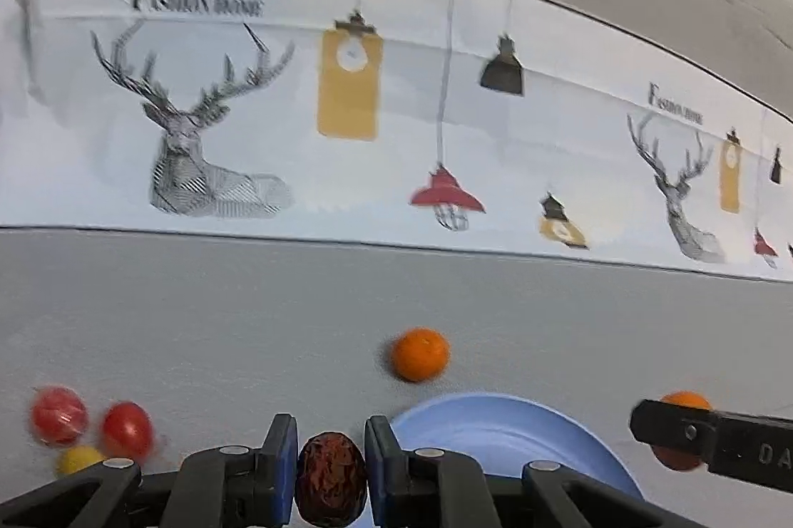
Compared with the dark brown wrinkled date, is the blue plate at (505, 432) further right or left in the photo? Return JSON. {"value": "right"}
depth check: moving the dark brown wrinkled date to the blue plate at (505, 432), does it go closer to the camera or farther from it? Return JSON. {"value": "farther"}
to bring the dark brown wrinkled date to the orange fruit at (418, 355), closer to camera or farther from camera? Return JSON. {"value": "farther"}
Is a finger opening of 2 inches too small for the orange fruit at (418, 355)? Return JSON. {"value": false}
